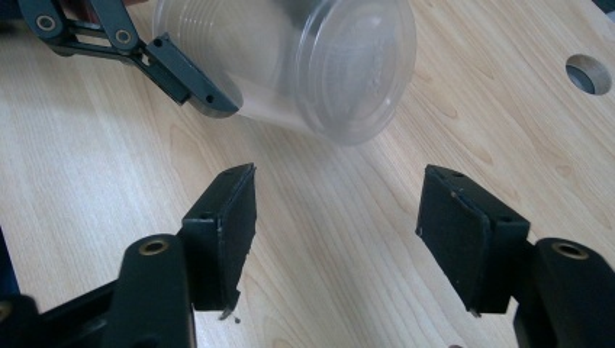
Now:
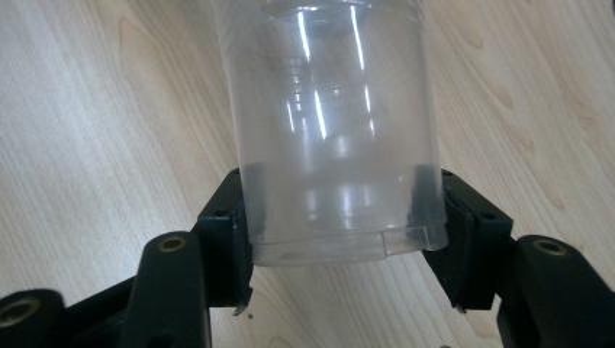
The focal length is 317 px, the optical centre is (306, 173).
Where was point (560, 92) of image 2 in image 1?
[534, 146]
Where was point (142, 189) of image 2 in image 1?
hidden
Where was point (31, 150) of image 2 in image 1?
[105, 228]
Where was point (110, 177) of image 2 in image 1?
hidden
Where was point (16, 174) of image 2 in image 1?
[94, 247]
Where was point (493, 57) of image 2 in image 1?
[469, 123]
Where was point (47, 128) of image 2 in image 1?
[117, 210]
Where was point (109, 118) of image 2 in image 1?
[162, 199]
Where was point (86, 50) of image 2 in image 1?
[146, 150]
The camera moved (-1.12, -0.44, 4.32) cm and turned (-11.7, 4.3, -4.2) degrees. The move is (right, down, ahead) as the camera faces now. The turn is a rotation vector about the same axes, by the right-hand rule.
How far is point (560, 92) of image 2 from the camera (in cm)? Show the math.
Same point in image 1: (534, 146)
Lens distortion: small
Without the rotation = (534, 146) rotated by (11.7, -4.3, 4.2) degrees = (510, 98)
Shift in x = 510 − 560 = -50 px
Pixels from centre = 510 − 306 = 204 px
Depth = (focal length × move right − pixels from centre × move ahead) / shift = (317 × (-1.12) − 204 × 4.32) / (-50) = (-355.04 − 881.28) / (-50) = -1236.32 / (-50) = 24.7 cm
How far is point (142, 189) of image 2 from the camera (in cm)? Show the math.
Same point in image 1: hidden, so can't triangulate
Depth by eye ≈ 17.4 cm
